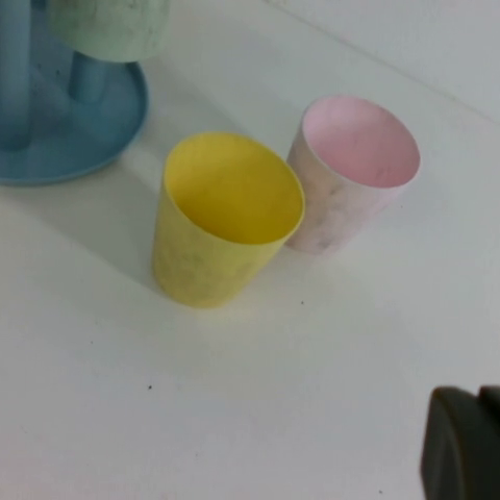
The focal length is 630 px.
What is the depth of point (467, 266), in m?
0.47
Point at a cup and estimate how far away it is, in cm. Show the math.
Location: (230, 207)
Edges: (215, 305), (243, 137)
Span in pixels = √((243 - 215)² + (305 - 137)²) = 170 px
Physical span ≈ 9.9 cm
Depth = focal length · physical span / span in pixels = 630 · 9.9 / 170 = 36.7 cm
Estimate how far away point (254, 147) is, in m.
0.35
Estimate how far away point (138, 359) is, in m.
0.35
